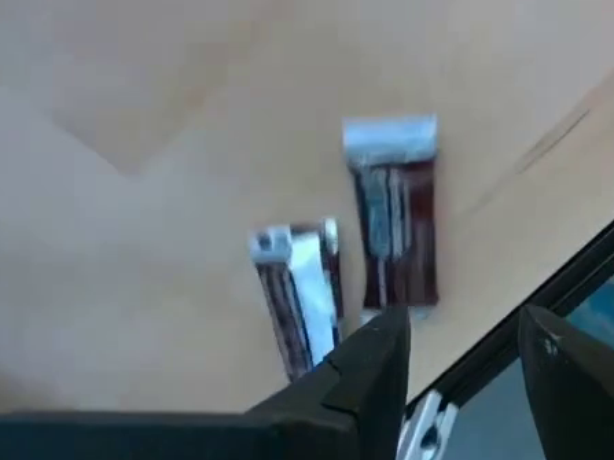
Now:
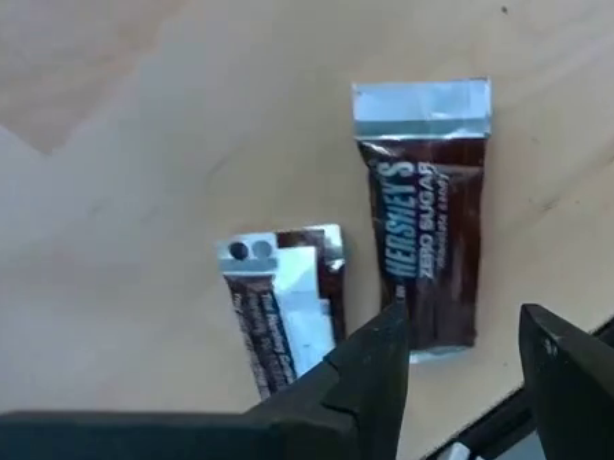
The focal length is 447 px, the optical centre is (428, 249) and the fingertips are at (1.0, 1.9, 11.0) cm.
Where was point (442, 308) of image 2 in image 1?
[412, 277]
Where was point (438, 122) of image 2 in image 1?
[401, 146]
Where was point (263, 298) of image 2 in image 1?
[281, 273]
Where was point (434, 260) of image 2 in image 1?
[403, 242]
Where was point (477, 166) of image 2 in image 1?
[429, 175]
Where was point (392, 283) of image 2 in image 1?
[374, 260]
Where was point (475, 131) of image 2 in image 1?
[426, 150]
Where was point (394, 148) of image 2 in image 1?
[372, 166]
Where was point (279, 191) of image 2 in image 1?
[292, 195]
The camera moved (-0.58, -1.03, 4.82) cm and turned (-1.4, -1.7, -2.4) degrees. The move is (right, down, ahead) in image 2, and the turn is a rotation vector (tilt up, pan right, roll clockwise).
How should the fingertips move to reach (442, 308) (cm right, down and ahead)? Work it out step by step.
Match in image 1: (412, 277)
Lens distortion: small
Without the rotation = (412, 277) rotated by (1.4, 1.7, 2.4) degrees = (424, 266)
Shift in y = 266 - 308 = -42 px
Pixels from centre = 266 - 249 = 17 px
Depth = (focal length · move down - pixels from centre · move ahead) / shift = (447 · (-1.03) - 17 · 4.82) / (-42) = (-460.41 - 81.94) / (-42) = -542.35 / (-42) = 12.9 cm
Right of the camera = (x - centre x) · depth / focal length = (442 - 428) · 12.9 / 447 = 0.4 cm
Down from the camera = (y - centre y) · depth / focal length = (308 - 249) · 12.9 / 447 = 1.7 cm
Offset = (right, down, depth) - fingertips = (0.4, 1.7, 12.9) - (1.0, 1.9, 11.0) = (-0.6, -0.2, 1.9) cm
Would closing now pinch that exact spot? no
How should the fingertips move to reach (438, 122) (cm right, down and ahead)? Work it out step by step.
Match in image 1: (401, 146)
Lens distortion: small, but there's too little parallax to triangulate reliably
Estimated depth ≈ 10.4 cm
Right of the camera = (x - centre x) · depth / focal length = (438 - 428) · 10.4 / 447 = 0.2 cm
Down from the camera = (y - centre y) · depth / focal length = (122 - 249) · 10.4 / 447 = -3.0 cm
Offset = (right, down, depth) - fingertips = (0.2, -3.0, 10.4) - (1.0, 1.9, 11.0) = (-0.8, -4.9, -0.6) cm
Would closing now pinch that exact spot? no
